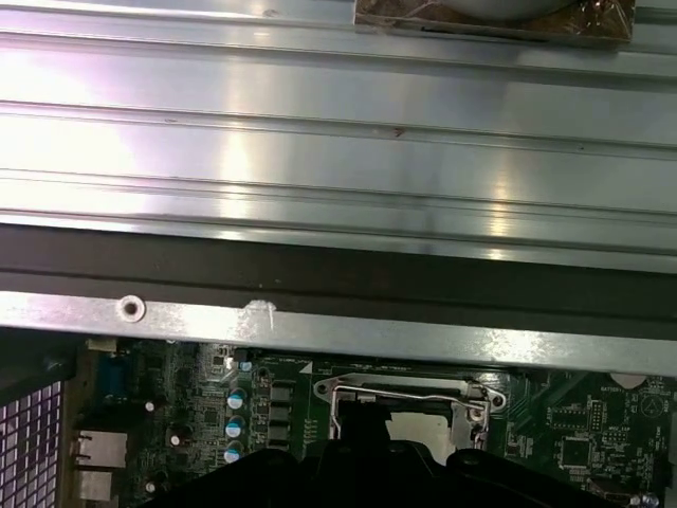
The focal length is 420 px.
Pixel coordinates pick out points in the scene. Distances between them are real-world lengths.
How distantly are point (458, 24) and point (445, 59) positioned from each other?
2.0 centimetres

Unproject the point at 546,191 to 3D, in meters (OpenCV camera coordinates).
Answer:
(0.128, -0.042, 0.257)

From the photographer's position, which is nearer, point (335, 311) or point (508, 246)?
point (335, 311)

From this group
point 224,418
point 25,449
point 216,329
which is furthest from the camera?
point 224,418

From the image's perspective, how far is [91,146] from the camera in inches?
9.90

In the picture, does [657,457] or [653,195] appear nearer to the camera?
[657,457]

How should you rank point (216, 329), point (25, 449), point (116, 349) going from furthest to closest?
point (116, 349) → point (25, 449) → point (216, 329)

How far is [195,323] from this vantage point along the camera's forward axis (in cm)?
7.5

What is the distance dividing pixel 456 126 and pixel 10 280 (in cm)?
23.9

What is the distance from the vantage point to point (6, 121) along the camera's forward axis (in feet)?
0.820

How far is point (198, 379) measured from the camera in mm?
228

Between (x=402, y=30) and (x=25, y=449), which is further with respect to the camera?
(x=402, y=30)

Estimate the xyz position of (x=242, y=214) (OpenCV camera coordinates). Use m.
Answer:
(-0.058, -0.027, 0.255)

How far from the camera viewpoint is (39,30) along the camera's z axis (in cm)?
24.8

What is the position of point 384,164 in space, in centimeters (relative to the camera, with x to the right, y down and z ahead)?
(2.8, -5.8, 25.7)

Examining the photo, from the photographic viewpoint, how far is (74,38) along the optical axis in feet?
0.815

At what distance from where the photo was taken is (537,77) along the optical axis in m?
0.253

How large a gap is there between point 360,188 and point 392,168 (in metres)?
0.024

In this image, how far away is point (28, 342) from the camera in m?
0.135

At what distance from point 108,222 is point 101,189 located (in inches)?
0.80

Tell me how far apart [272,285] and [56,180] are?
245 mm

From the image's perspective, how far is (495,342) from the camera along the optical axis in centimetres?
7.8

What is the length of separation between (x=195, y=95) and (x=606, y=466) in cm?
31.9
